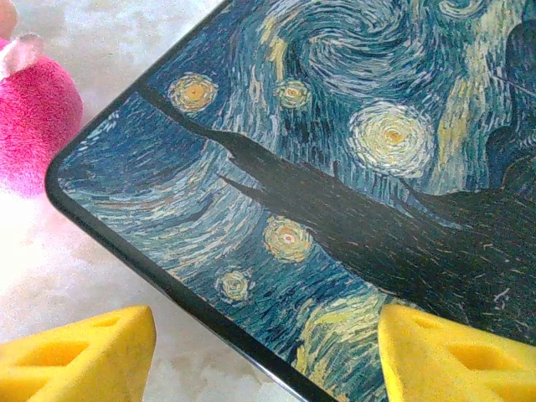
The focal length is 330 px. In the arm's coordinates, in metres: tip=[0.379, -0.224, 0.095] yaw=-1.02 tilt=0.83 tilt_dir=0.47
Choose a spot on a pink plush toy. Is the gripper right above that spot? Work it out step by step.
Pink plush toy: pixel (39, 96)
Going straight down, the gripper lands at: (265, 324)
Gap right in the picture: about -0.103 m
Gap up in the picture: about 0.098 m
Picture right, in the arm's axes = (cos(yaw), sin(yaw)) = (cos(-1.02), sin(-1.02)) = (0.523, -0.852)
Picture up, in the arm's axes = (-sin(yaw), cos(yaw)) = (0.852, 0.523)
Move = gap right * picture right + gap up * picture up = -0.103 * (0.523, -0.852) + 0.098 * (0.852, 0.523) = (0.030, 0.139) m
New position = tip + move = (0.379, -0.224) + (0.030, 0.139) = (0.409, -0.085) m
Length of the move = sqrt(0.030^2 + 0.139^2) = 0.142 m
Lined up (within 0.02 m)? 0.142 >= 0.02, so no
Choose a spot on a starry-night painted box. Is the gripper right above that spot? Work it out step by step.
Starry-night painted box: pixel (321, 162)
Going straight down, the gripper lands at: (265, 324)
Gap right in the picture: about 0.019 m
Gap up in the picture: about 0.052 m
Picture right, in the arm's axes = (cos(yaw), sin(yaw)) = (cos(-1.02), sin(-1.02)) = (0.523, -0.852)
Picture up, in the arm's axes = (-sin(yaw), cos(yaw)) = (0.852, 0.523)
Move = gap right * picture right + gap up * picture up = 0.019 * (0.523, -0.852) + 0.052 * (0.852, 0.523) = (0.054, 0.011) m
New position = tip + move = (0.379, -0.224) + (0.054, 0.011) = (0.433, -0.213) m
Length of the move = sqrt(0.054^2 + 0.011^2) = 0.055 m
Lined up (within 0.02 m)? 0.055 >= 0.02, so no
